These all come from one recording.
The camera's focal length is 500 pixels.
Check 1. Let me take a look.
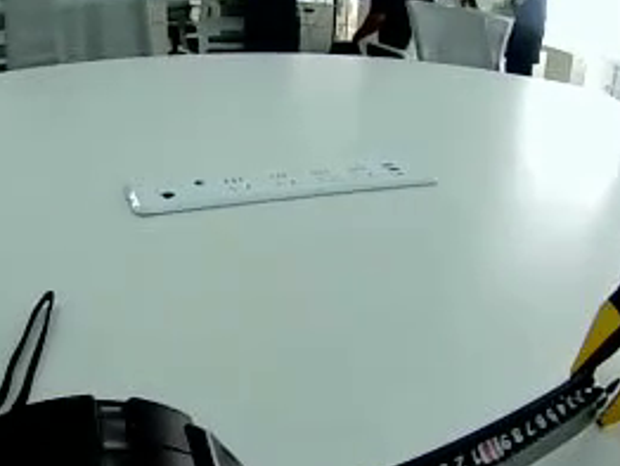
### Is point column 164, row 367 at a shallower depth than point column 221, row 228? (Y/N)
Y

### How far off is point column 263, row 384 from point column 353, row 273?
~11.8 centimetres

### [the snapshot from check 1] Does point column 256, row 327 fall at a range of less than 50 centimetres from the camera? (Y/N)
Y

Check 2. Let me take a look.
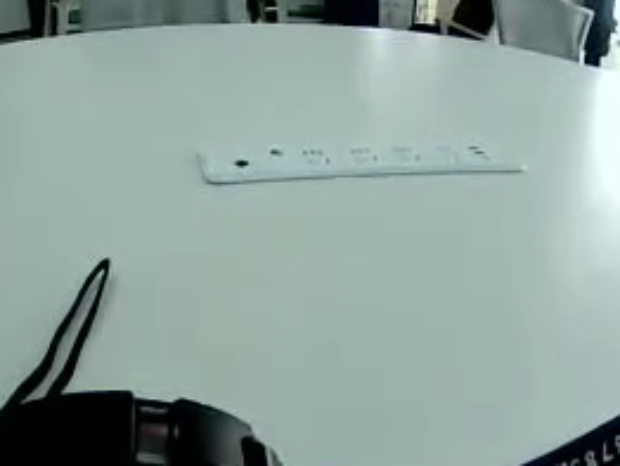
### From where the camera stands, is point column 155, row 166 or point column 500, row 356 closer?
Point column 500, row 356

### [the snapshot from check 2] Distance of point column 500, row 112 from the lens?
~59.0 centimetres

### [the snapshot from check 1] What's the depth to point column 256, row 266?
~31.9 centimetres

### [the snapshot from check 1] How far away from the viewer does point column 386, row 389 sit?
~24.4 centimetres

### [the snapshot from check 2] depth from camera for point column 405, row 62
~73.3 centimetres

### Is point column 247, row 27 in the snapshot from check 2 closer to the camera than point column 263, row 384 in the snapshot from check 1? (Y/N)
N

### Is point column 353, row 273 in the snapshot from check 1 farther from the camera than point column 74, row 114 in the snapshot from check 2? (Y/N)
N

